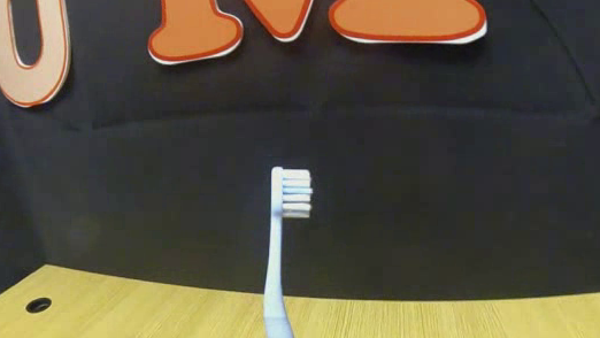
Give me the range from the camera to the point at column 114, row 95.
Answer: approximately 451 millimetres
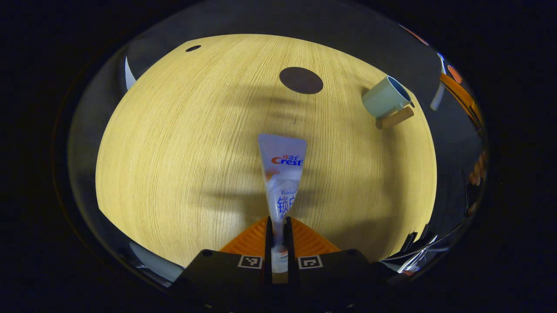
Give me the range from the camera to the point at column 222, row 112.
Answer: approximately 203 millimetres
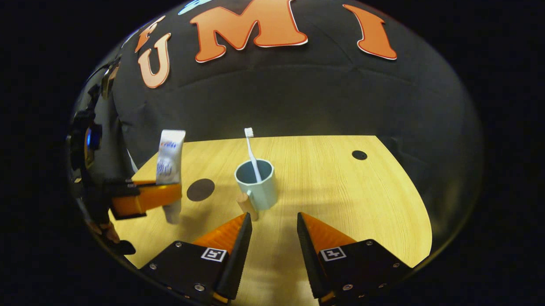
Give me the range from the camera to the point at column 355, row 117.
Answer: approximately 426 millimetres
